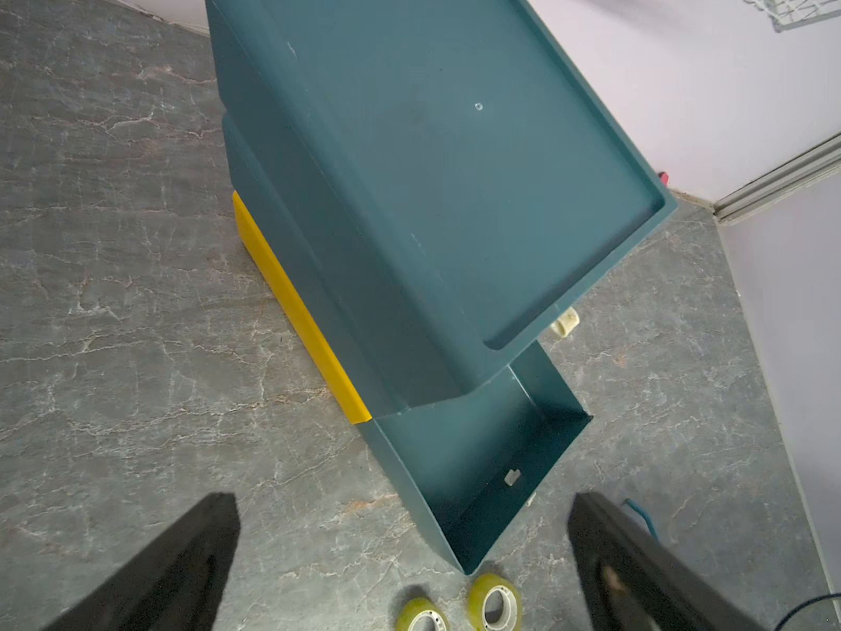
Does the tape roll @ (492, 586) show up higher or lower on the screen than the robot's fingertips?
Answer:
The tape roll @ (492, 586) is lower in the image.
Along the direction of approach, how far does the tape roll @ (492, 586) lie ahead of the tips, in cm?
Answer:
That'd be 11.3 cm.
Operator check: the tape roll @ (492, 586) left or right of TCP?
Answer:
The answer is right.
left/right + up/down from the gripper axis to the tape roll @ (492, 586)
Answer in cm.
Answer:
It's 8.4 cm to the right and 25.5 cm down.
